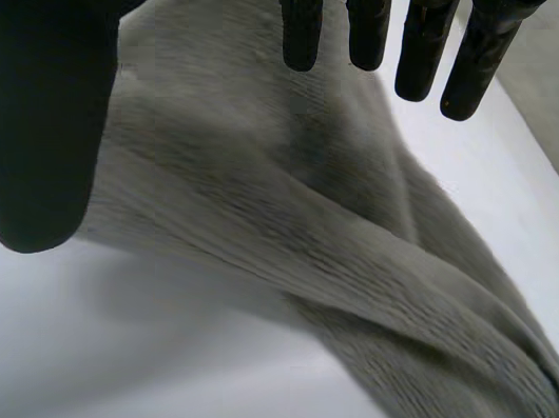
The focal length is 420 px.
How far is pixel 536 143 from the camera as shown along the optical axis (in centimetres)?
63.6

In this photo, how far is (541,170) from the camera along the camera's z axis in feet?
1.925

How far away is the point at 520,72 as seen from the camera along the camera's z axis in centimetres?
67.7

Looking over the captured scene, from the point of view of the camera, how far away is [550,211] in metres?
0.521

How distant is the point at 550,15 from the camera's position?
64.6 cm
